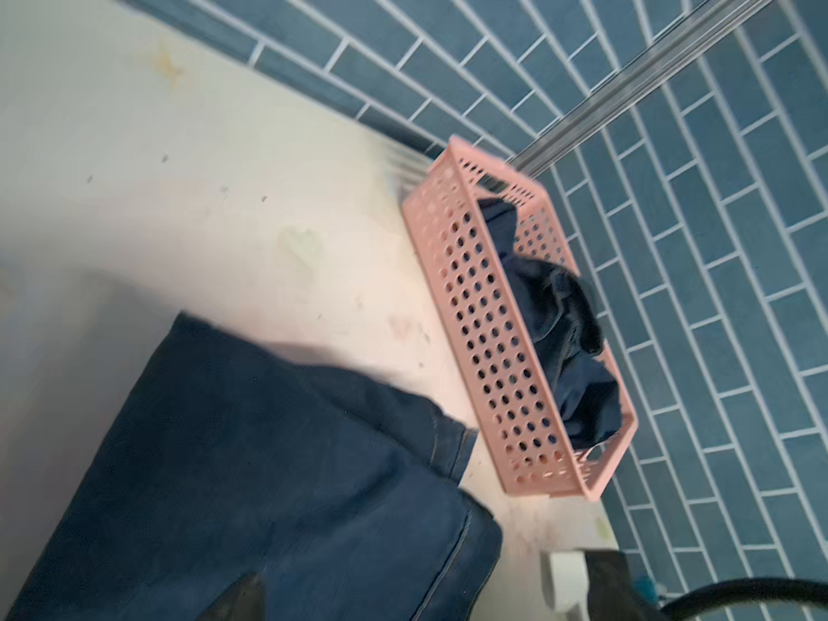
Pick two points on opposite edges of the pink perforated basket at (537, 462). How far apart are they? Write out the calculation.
Actual span ≈ 32.5 cm
Edges: (450, 140), (587, 497)
Span in the image = √((587 − 450)² + (497 − 140)²) = 382 px
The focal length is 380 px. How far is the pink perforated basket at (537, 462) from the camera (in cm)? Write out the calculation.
Depth = focal length × actual span / span in the image = 380 × 32.5 / 382 = 32.3 cm
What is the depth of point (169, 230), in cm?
22.1
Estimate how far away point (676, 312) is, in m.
0.541
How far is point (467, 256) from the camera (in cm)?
36.8
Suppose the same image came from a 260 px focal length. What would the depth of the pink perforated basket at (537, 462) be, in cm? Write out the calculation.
Depth = focal length × actual span / span in the image = 260 × 32.5 / 382 = 22.1 cm
